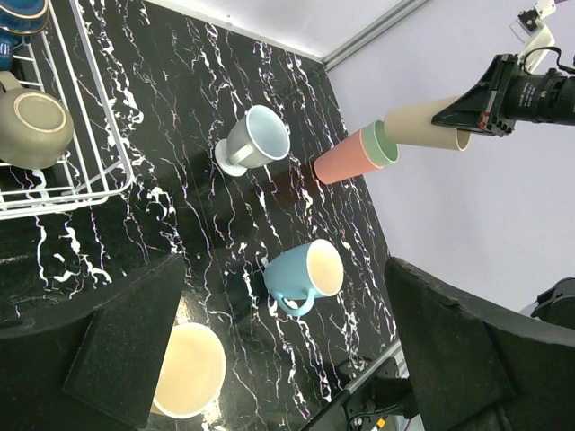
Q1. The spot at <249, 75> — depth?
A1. approx. 0.679 m

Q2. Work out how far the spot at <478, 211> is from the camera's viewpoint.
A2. approx. 0.794 m

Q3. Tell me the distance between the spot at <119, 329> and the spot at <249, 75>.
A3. approx. 0.663 m

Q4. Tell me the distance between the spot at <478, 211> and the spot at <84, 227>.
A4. approx. 0.777 m

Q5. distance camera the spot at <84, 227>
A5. approx. 0.385 m

